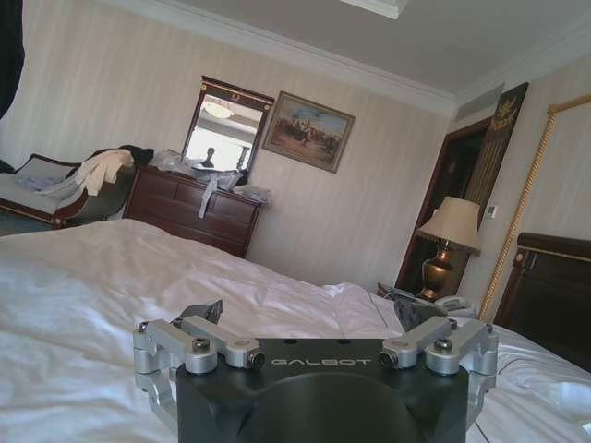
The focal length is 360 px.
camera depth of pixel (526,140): 2.37 m
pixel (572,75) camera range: 2.13 m
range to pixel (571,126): 2.01 m
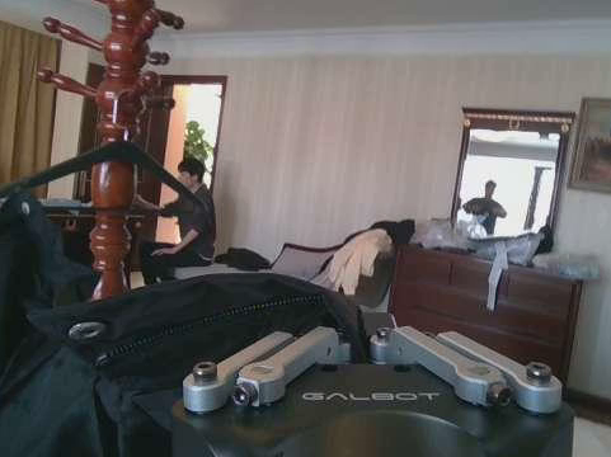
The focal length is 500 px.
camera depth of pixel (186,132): 5.27 m
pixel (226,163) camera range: 4.87 m
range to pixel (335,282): 3.30 m
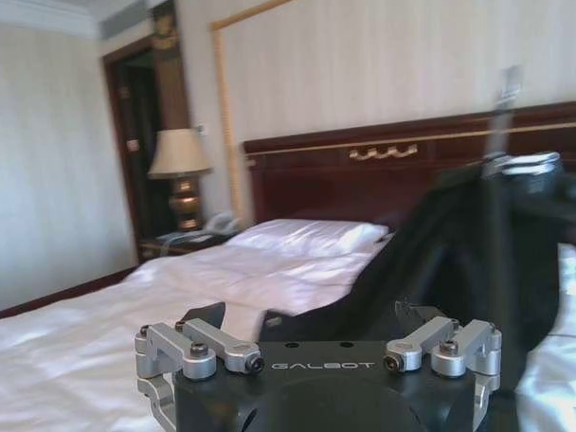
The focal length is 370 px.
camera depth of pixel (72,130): 3.36 m
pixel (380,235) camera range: 2.01 m
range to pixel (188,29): 2.74 m
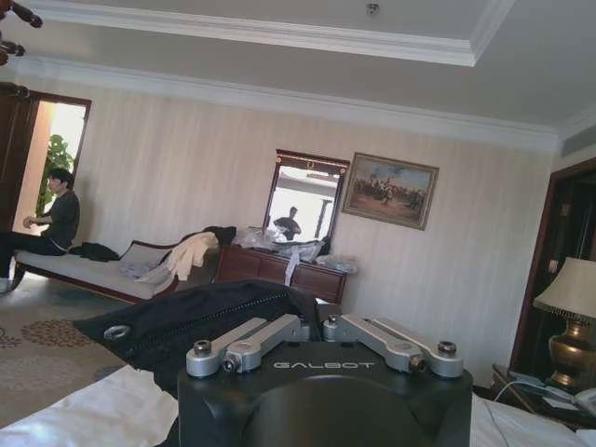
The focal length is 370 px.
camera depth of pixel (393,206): 3.54 m
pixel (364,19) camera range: 2.46 m
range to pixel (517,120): 3.29 m
